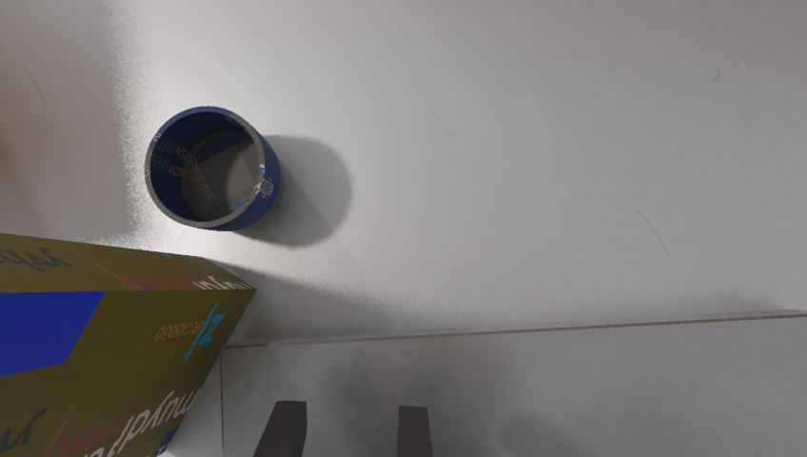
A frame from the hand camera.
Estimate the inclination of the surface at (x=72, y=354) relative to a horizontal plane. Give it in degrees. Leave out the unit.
90
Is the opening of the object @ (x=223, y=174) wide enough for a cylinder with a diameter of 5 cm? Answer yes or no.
No.
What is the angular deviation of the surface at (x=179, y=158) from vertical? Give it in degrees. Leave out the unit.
4
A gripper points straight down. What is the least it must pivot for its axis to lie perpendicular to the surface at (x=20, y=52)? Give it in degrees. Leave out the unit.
0
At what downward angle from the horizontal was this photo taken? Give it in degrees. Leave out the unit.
83
